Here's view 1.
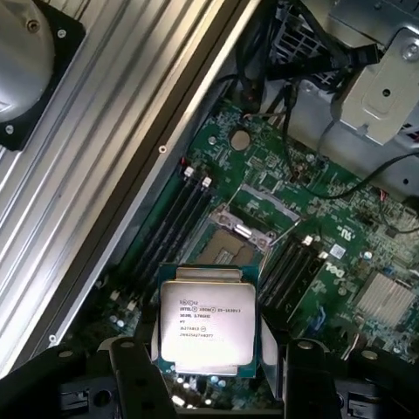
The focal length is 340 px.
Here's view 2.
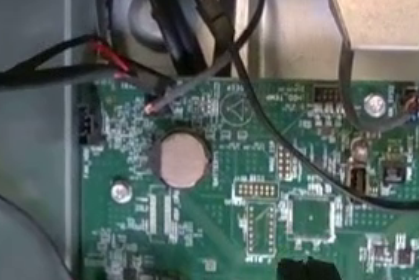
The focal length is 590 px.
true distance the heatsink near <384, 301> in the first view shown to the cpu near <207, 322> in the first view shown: 280 mm.
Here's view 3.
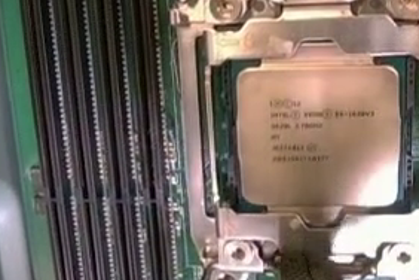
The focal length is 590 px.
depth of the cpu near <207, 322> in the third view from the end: 142 mm.
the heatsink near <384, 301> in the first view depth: 341 mm.
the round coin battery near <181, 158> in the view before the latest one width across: 23 mm.
